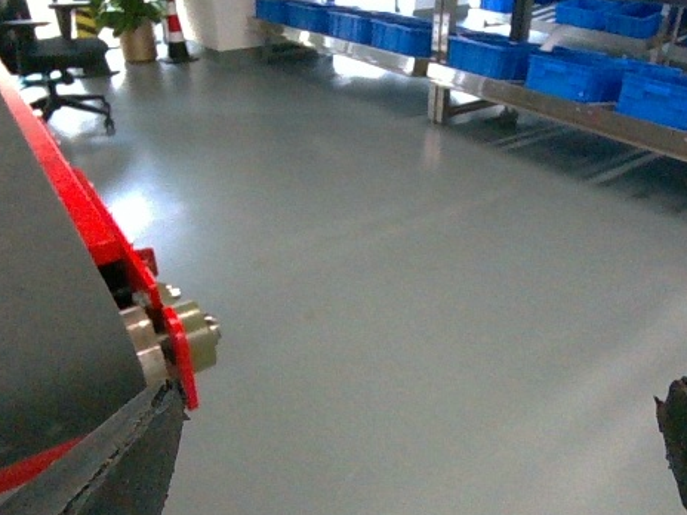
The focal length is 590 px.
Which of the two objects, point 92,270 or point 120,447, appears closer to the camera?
point 120,447

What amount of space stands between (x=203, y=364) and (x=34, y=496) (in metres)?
0.439

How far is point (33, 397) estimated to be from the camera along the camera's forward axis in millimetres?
443

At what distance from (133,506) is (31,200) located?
2.267 ft

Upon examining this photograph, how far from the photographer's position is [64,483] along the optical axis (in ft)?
0.250

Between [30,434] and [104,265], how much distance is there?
19.8 centimetres

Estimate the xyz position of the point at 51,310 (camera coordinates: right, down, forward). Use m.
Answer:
(-0.242, 0.044, 0.502)

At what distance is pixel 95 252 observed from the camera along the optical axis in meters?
0.589

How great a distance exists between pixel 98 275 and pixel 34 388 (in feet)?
0.426

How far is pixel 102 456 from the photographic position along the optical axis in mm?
81

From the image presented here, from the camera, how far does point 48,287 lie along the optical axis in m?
0.530

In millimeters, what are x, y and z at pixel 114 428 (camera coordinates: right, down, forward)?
(-33, 24, 86)

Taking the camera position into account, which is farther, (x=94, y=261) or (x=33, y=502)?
(x=94, y=261)

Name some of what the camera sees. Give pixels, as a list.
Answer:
- office chair [15, 33]

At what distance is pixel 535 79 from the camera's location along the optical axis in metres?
2.615

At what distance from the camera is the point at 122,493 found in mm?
80

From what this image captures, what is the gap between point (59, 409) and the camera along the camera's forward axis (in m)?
0.452
